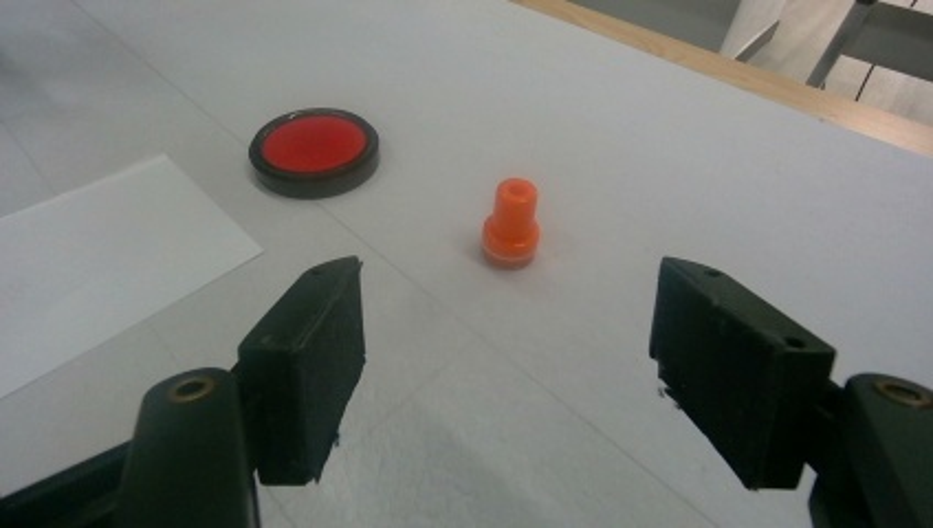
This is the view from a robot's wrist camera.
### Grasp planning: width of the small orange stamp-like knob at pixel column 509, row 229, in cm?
2.2 cm

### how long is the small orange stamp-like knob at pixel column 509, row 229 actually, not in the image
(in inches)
1.5 in

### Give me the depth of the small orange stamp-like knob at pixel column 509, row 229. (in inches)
8.2 in

